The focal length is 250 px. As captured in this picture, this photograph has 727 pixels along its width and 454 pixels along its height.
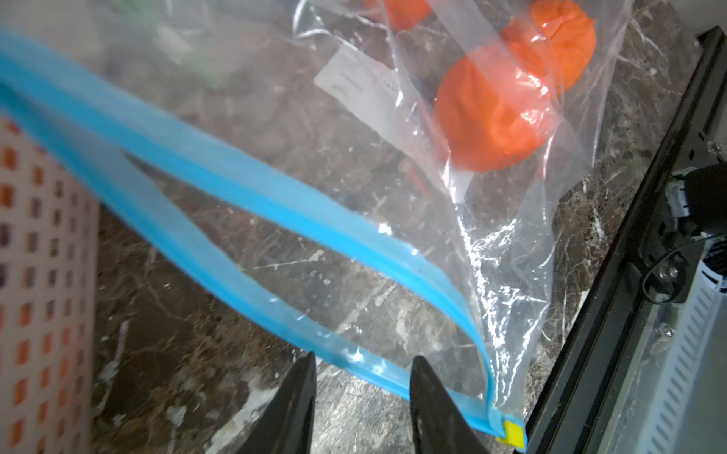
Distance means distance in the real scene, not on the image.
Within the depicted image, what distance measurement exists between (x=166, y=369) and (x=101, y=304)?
47 mm

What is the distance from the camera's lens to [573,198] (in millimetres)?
237

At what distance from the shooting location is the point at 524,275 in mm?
209

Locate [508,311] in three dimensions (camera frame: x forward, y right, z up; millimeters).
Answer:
(200, 116, -63)

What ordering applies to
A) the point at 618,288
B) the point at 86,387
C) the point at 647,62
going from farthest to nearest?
the point at 647,62
the point at 618,288
the point at 86,387

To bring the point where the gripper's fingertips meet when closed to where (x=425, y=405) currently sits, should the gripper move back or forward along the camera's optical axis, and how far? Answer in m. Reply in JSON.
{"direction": "back", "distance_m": 0.023}

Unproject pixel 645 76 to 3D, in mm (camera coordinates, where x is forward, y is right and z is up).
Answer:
(299, 335, 164)

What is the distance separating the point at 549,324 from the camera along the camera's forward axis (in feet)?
0.682

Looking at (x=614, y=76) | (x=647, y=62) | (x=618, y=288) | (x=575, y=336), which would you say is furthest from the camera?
(x=647, y=62)

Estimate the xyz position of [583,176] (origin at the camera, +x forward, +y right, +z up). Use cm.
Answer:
(24.6, 21.6, 4.4)

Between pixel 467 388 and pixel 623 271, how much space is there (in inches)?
7.64

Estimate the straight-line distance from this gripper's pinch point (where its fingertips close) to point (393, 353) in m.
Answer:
0.083

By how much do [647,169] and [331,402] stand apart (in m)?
0.383

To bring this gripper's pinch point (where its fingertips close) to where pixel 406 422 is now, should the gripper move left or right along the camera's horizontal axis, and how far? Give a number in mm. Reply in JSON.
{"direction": "right", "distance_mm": 29}

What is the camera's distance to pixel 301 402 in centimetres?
7.3

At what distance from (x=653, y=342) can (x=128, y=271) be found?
16.05 inches

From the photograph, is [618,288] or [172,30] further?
[618,288]

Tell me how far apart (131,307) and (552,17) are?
30.6cm

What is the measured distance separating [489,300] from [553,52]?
166mm

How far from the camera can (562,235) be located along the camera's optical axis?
0.227m

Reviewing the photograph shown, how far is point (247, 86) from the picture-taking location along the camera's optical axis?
17.2cm

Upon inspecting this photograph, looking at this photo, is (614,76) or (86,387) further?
(614,76)

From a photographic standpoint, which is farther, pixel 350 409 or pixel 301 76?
pixel 301 76

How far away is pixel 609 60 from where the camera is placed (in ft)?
0.936

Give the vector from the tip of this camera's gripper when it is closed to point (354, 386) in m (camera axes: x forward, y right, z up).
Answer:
(0.065, -0.004, -0.045)

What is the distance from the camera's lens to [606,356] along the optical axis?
217 mm

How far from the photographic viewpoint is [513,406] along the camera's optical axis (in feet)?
0.616
